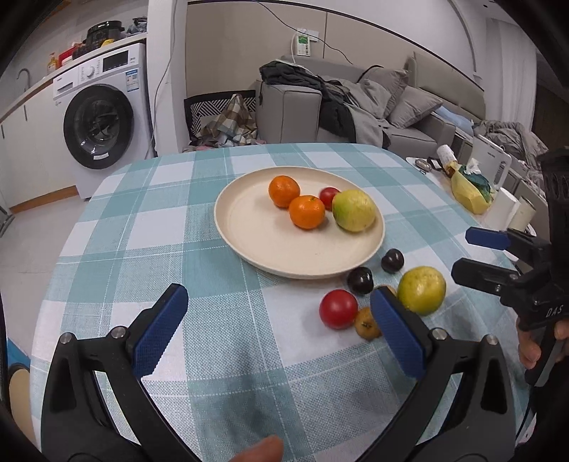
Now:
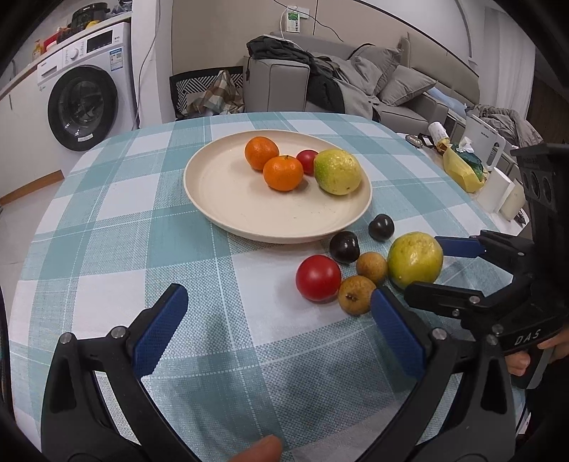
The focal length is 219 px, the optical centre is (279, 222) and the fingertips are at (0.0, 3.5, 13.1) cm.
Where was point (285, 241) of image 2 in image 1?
[309, 277]
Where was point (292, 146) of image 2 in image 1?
[312, 183]
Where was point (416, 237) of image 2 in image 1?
[422, 271]
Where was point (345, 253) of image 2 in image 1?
[361, 286]
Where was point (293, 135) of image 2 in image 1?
[312, 172]
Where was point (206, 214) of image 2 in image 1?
[236, 250]
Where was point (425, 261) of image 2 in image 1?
[429, 292]
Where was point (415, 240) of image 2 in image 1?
[421, 274]
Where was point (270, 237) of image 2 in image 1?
[296, 274]
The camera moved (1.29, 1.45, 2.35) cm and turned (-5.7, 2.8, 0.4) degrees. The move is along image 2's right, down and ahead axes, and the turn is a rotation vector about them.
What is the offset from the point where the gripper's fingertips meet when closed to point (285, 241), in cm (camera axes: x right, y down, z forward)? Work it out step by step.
Match in image 1: (309, 277)
Lens distortion: too large to triangulate
Depth by eye: about 16.6 cm
Right of the camera = (x - centre x) * depth / focal length = (285 - 279) * 16.6 / 219 = 0.5 cm
Down from the camera = (y - centre y) * depth / focal length = (241 - 222) * 16.6 / 219 = 1.4 cm
Offset = (right, down, depth) - fingertips = (0.5, 1.4, 16.6) - (0.0, 3.5, 13.1) = (0.5, -2.1, 3.5) cm
Would closing now pinch that exact spot? no
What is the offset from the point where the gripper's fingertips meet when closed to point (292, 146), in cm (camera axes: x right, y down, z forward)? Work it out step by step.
Match in image 1: (312, 183)
Lens distortion: too large to triangulate
Depth by eye: about 28.8 cm
Right of the camera: about 1.8 cm
Down from the camera: about -10.5 cm
Offset = (right, down, depth) - fingertips = (1.8, -10.5, 28.8) - (0.0, 3.5, 13.1) = (1.8, -14.0, 15.7) cm
Would closing now pinch that exact spot? no
